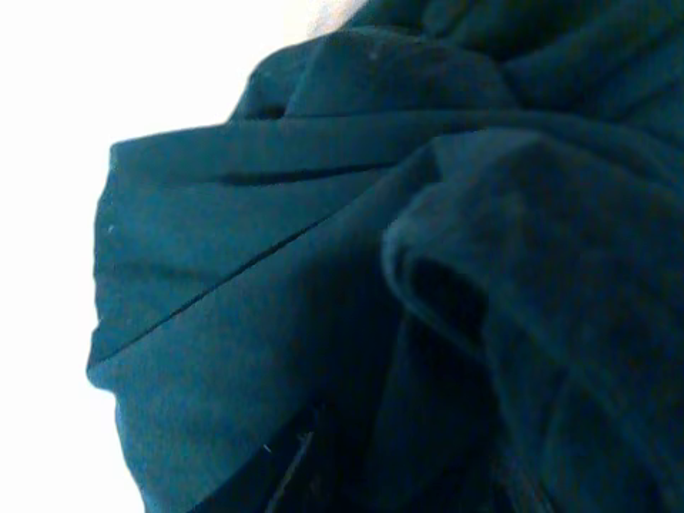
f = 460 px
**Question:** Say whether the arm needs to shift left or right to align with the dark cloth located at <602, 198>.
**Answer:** right

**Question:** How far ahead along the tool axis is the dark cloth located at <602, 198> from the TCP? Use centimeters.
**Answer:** 1.0 cm

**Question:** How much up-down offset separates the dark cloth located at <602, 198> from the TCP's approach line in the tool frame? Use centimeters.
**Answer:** up: 4.5 cm

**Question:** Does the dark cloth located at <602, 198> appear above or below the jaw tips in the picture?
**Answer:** above

